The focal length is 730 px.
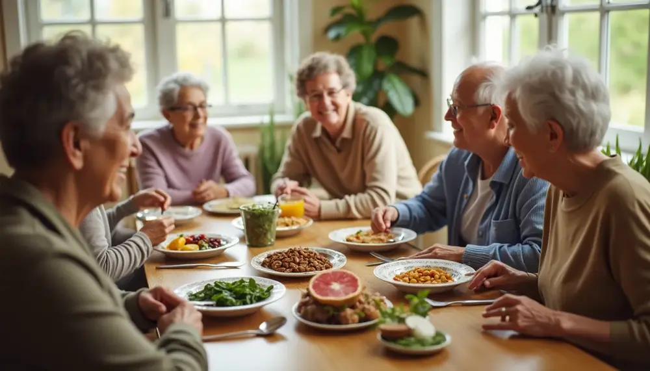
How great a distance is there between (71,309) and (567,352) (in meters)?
0.95

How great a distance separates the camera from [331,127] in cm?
327

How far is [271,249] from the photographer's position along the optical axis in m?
2.39

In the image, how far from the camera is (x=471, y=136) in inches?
90.7

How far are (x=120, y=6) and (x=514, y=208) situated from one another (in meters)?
3.27

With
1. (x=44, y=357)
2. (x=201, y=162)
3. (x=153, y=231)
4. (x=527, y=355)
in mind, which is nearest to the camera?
(x=44, y=357)

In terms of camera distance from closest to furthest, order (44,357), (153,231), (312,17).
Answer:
1. (44,357)
2. (153,231)
3. (312,17)

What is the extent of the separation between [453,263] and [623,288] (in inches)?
20.6

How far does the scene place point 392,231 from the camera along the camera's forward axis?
2.51m

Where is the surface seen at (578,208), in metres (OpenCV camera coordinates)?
(0.59, 0.05, 1.70)

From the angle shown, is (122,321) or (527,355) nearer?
(122,321)

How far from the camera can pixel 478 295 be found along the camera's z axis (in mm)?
1854

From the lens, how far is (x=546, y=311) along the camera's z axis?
5.10 feet

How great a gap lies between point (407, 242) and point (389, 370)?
1053 mm

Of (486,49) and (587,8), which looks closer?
(587,8)

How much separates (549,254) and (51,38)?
1257mm

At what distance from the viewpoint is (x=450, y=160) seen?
261cm

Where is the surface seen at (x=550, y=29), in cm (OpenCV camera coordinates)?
(104, -72, 337)

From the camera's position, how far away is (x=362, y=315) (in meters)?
1.62

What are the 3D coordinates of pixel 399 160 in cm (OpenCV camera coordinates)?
(35, -12, 339)

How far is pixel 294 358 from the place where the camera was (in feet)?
4.83

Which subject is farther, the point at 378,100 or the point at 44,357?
the point at 378,100

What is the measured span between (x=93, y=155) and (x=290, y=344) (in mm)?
564
